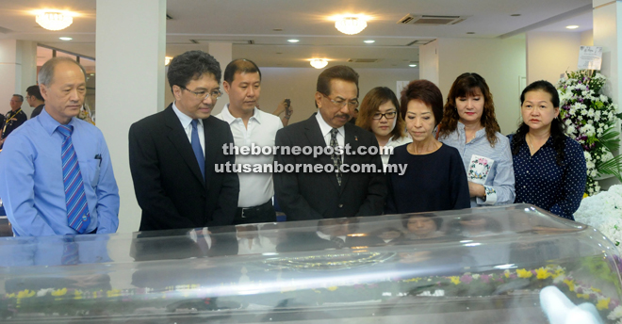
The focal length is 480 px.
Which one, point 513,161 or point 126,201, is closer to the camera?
point 513,161

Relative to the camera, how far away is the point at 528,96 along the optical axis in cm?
253

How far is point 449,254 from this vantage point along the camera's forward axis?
0.94 metres

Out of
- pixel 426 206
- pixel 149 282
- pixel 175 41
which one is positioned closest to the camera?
pixel 149 282

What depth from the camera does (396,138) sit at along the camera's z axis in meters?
2.86

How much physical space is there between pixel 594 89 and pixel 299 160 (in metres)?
4.12

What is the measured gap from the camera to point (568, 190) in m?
2.39

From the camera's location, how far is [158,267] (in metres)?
0.88

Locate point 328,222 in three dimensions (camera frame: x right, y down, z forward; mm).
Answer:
(44, 152, 1210)

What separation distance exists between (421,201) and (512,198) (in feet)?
1.82

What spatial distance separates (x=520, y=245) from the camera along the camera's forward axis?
979 millimetres

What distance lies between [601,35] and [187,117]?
189 inches

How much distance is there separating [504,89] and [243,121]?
327 inches

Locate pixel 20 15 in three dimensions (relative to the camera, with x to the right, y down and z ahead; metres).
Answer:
(-4.42, -2.23, 7.34)

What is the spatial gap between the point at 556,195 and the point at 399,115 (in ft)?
3.30

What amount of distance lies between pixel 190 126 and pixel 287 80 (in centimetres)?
1262

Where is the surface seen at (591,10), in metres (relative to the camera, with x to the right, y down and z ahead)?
(3.89, -2.10, 6.71)

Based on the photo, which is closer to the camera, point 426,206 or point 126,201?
point 426,206

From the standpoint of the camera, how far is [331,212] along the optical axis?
2.14 metres

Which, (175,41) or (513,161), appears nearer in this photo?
(513,161)

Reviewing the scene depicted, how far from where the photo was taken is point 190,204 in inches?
81.6

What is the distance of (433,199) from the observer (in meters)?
2.11

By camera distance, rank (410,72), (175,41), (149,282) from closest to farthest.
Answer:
1. (149,282)
2. (175,41)
3. (410,72)
